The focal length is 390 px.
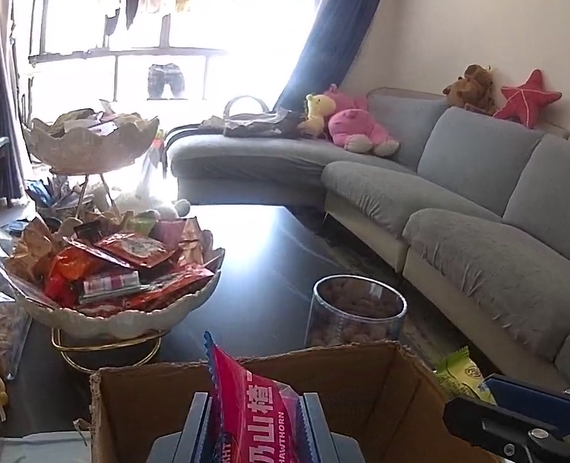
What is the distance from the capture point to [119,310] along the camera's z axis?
0.390 metres

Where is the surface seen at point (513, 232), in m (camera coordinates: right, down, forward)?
(0.858, -0.034, 1.284)

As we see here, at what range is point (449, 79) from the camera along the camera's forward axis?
2200mm

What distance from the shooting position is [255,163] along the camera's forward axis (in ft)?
6.095

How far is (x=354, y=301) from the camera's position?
420 millimetres

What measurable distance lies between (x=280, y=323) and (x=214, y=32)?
3.631m

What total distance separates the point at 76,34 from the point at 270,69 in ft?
6.479

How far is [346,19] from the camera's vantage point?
2.513 metres

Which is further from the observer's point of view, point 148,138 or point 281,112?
point 281,112

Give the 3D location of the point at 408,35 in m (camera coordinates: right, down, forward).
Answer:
(0.913, -1.478, 2.504)

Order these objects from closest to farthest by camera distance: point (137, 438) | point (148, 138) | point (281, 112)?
point (137, 438)
point (148, 138)
point (281, 112)

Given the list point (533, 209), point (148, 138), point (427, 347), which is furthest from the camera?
point (533, 209)

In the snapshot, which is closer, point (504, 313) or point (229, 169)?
point (504, 313)

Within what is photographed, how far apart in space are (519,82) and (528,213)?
2.799ft

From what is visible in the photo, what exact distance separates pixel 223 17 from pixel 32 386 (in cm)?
339.7

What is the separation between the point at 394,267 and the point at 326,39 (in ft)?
6.126

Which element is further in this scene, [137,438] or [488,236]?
[488,236]

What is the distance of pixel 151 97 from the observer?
12.215 ft

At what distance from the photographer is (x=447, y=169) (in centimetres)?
187.0

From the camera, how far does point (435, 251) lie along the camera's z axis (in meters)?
1.171

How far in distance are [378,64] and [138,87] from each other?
92.80 inches

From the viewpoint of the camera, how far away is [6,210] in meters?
1.864

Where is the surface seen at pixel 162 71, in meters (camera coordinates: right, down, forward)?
(-1.203, -1.699, 3.640)
